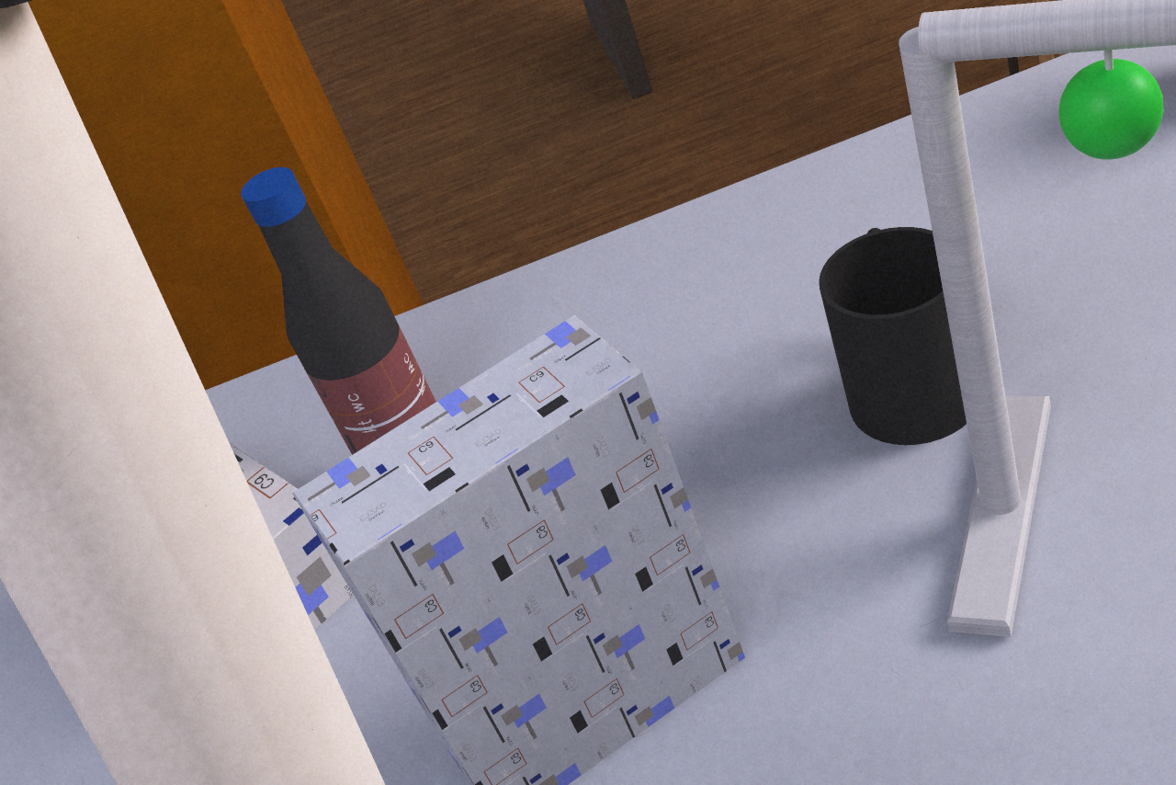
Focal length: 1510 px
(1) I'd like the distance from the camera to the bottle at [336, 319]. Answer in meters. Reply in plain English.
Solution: In camera coordinates, the bottle at [336, 319] has a depth of 0.837 metres.
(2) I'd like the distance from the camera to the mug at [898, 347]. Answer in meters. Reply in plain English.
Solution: In camera coordinates, the mug at [898, 347] has a depth of 0.803 metres.
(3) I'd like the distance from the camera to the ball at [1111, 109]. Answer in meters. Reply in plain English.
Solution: In camera coordinates, the ball at [1111, 109] has a depth of 0.589 metres.
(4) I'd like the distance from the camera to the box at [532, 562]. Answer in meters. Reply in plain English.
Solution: In camera coordinates, the box at [532, 562] has a depth of 0.666 metres.
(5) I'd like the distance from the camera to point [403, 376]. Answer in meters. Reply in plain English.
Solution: In camera coordinates, point [403, 376] has a depth of 0.876 metres.
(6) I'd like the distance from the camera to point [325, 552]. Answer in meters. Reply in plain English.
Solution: In camera coordinates, point [325, 552] has a depth of 0.867 metres.
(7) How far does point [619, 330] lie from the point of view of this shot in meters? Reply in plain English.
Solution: The camera depth at point [619, 330] is 1.004 metres.
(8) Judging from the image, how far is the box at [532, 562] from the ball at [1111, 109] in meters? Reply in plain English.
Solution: A straight line from the box at [532, 562] to the ball at [1111, 109] would be 0.304 metres long.
